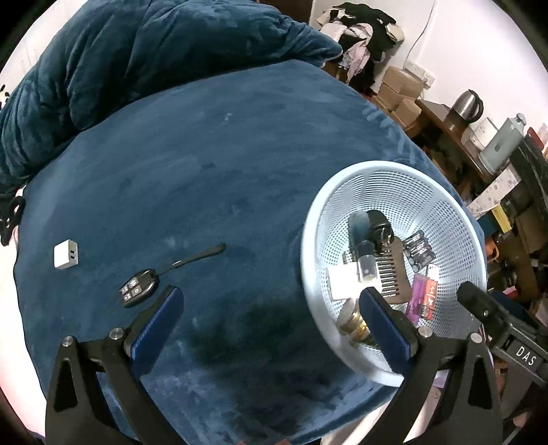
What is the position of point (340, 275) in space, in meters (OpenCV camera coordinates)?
(0.075, 0.052, 0.225)

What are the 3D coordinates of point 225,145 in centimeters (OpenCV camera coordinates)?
(-8.3, -14.6, 34.3)

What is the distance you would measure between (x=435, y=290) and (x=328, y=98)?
0.473 metres

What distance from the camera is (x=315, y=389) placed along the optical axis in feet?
0.588

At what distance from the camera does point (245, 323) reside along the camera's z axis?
213 mm

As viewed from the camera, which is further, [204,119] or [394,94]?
[394,94]

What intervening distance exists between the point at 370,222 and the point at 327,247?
0.067 meters

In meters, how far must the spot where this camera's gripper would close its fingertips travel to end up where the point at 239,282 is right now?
0.114

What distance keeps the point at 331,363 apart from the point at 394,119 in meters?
1.515

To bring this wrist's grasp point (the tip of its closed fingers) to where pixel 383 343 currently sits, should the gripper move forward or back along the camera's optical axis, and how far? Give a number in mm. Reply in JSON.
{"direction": "back", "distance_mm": 53}

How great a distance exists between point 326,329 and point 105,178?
1.460 feet

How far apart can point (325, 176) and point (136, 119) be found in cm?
47.7

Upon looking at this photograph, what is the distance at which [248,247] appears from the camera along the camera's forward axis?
255mm

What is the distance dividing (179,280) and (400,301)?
0.273 m

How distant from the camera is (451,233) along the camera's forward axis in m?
0.224

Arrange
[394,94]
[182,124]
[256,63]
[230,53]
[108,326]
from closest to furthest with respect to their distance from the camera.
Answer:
[108,326]
[182,124]
[230,53]
[256,63]
[394,94]

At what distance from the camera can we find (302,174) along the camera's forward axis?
312mm

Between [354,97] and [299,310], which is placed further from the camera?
[354,97]

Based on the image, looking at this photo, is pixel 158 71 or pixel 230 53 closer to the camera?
pixel 158 71

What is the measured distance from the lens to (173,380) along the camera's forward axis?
0.576 feet

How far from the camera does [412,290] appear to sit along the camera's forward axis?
22.6 centimetres

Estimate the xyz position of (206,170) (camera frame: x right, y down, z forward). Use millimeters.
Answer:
(-105, -92, 314)

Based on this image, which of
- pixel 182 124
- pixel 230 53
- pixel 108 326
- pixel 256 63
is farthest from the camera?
pixel 256 63

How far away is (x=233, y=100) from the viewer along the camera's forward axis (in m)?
0.422

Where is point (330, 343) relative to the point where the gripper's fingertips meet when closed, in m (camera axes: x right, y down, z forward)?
(0.045, 0.055, 0.012)

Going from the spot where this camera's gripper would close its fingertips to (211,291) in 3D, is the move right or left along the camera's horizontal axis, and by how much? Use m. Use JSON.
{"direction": "left", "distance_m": 0.070}

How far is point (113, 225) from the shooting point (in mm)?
266
